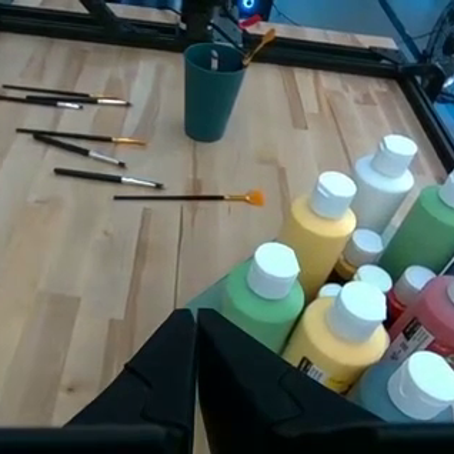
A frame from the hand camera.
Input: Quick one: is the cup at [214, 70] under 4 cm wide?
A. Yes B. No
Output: B.
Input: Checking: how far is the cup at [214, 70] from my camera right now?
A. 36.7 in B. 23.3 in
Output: B.
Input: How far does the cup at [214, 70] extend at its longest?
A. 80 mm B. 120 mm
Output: B.
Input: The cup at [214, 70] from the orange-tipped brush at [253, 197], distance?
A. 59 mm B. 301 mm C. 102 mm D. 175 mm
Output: D.
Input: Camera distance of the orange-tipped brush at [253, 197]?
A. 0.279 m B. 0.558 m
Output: B.
